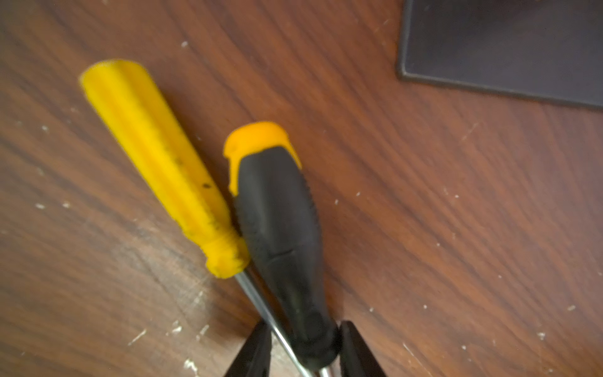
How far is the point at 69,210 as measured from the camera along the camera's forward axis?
0.246 feet

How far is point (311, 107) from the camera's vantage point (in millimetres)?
83

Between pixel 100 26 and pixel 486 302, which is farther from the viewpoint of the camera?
pixel 486 302

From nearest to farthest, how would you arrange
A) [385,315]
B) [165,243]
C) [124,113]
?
1. [124,113]
2. [165,243]
3. [385,315]

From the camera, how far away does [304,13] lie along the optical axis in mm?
76

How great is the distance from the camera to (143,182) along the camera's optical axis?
0.08 metres

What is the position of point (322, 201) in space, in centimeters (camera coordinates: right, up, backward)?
(0.8, 0.1, -9.0)

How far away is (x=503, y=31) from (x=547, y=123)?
0.05 metres

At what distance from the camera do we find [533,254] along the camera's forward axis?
0.387ft

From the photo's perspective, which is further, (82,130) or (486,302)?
(486,302)

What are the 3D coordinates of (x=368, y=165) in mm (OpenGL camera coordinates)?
(29, 15, -91)

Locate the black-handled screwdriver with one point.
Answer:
(280, 234)

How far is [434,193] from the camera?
0.10 m

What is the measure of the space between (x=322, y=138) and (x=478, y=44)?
2.83 inches

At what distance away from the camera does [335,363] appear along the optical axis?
0.10m

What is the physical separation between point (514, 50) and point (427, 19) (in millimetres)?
41

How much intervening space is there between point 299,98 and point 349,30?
0.03 metres

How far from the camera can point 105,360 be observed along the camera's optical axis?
3.43 inches
